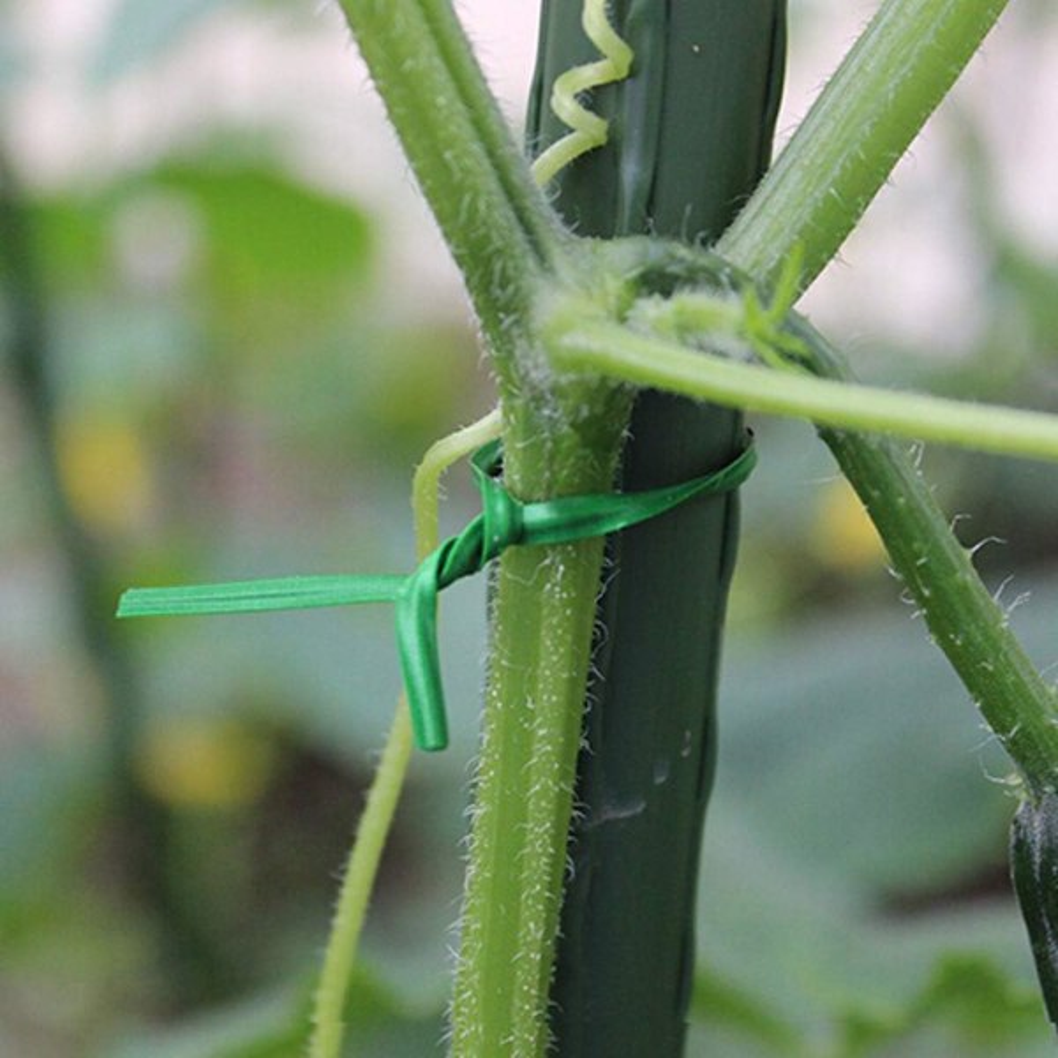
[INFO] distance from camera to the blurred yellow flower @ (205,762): 25.4 inches
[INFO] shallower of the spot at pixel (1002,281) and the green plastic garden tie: The green plastic garden tie
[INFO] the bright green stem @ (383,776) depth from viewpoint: 10.9 inches
